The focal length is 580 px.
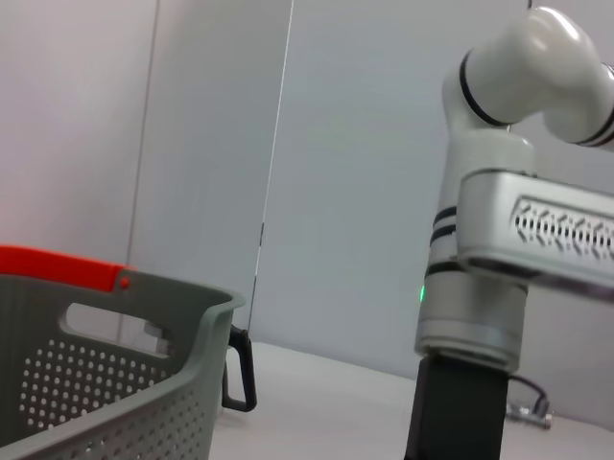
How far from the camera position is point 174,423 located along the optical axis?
34.4 centimetres

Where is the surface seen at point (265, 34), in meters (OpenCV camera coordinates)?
(-0.057, -0.320, 0.941)

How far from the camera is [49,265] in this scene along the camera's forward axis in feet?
1.624

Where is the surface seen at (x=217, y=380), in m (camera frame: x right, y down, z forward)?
(-0.056, 0.099, 0.392)

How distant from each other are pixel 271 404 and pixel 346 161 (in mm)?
443

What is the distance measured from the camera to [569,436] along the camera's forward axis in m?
0.795

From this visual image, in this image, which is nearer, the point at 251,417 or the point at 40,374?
the point at 40,374

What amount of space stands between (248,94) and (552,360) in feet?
2.028

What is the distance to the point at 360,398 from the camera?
82.3 centimetres

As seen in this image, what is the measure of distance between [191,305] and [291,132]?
2.083ft

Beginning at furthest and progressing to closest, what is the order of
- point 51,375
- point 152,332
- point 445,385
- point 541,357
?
point 541,357, point 152,332, point 51,375, point 445,385

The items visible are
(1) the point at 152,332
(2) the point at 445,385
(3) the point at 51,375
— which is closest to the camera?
(2) the point at 445,385

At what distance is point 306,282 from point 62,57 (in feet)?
1.904

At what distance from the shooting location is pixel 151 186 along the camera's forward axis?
2.355 ft

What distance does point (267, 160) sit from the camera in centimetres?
101.8

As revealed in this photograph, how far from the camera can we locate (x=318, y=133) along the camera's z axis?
1.017 meters

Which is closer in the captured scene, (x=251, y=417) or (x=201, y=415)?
(x=201, y=415)

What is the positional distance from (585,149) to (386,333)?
0.420 m

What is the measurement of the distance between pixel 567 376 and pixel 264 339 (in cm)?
49.6

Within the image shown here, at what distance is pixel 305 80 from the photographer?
3.359 feet

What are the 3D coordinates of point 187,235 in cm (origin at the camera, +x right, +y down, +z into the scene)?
(-15.7, 0.2, 81.0)

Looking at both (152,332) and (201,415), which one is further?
(152,332)

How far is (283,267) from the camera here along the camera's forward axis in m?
1.041
